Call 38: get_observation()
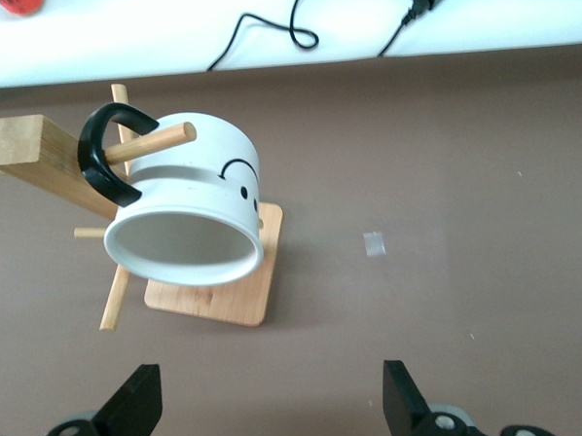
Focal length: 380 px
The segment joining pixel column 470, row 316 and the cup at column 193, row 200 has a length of 389 mm.
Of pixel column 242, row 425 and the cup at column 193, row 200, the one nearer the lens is the cup at column 193, row 200.
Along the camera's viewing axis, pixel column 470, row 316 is 452 mm out.
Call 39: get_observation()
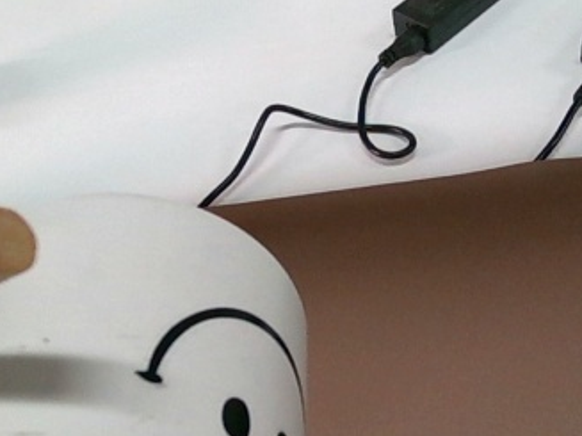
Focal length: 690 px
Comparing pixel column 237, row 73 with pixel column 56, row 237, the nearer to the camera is pixel column 56, row 237.
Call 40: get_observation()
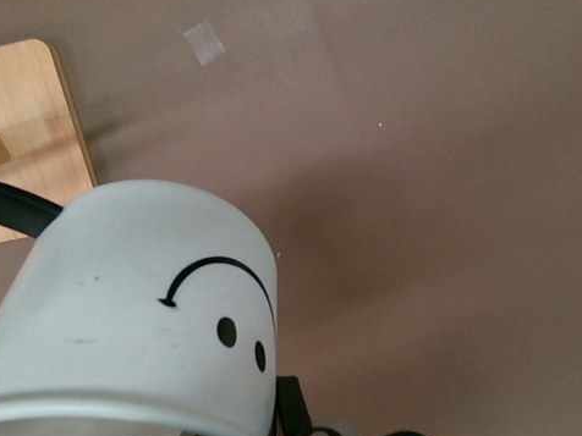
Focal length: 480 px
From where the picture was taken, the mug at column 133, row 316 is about 116 mm away.
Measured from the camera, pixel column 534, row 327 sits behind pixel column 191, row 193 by 278 mm.
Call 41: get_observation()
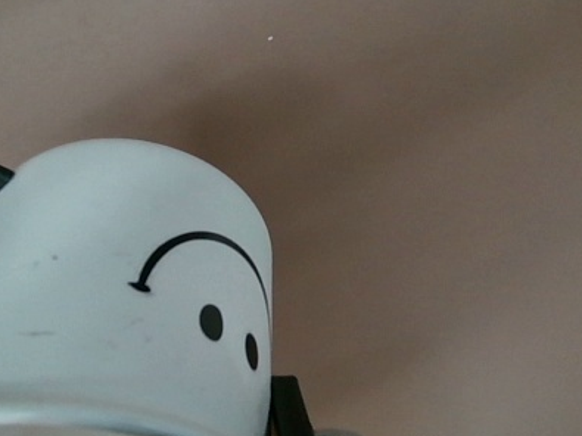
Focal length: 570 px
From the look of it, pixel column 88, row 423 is 101 mm from the camera.
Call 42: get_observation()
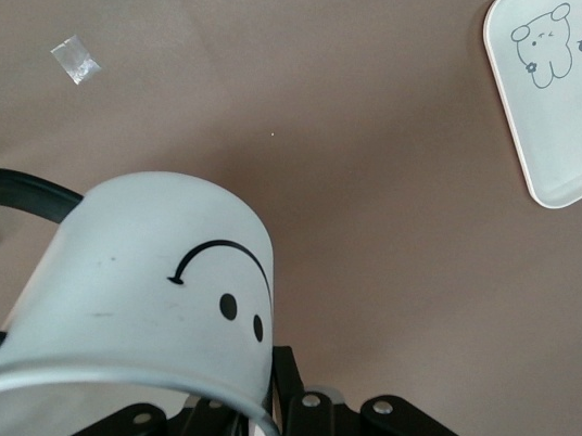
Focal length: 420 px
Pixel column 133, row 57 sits 326 mm from the camera.
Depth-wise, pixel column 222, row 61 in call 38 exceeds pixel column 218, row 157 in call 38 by 362 mm.
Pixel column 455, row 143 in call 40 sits 404 mm from the camera.
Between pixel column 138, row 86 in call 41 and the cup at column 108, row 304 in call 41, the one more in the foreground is the cup at column 108, row 304 in call 41.
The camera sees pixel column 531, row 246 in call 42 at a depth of 438 mm.
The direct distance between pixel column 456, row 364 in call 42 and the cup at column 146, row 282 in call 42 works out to 446 mm.
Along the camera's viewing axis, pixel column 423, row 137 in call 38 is 522 mm out.
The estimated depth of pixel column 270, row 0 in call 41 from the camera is 321 mm.
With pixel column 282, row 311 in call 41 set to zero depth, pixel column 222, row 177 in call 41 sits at -236 mm.
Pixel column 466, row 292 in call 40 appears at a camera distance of 433 mm.
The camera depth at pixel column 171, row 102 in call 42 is 340 mm.
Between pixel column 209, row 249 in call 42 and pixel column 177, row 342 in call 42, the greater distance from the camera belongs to pixel column 209, row 249 in call 42.
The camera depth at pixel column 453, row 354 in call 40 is 447 mm.
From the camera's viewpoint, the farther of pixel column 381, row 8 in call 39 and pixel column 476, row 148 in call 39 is pixel column 381, row 8 in call 39.
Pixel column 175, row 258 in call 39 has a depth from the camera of 147 mm.
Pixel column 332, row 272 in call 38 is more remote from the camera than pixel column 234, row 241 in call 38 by 218 mm.
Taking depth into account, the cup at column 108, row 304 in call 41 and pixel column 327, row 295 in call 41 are 291 mm apart.
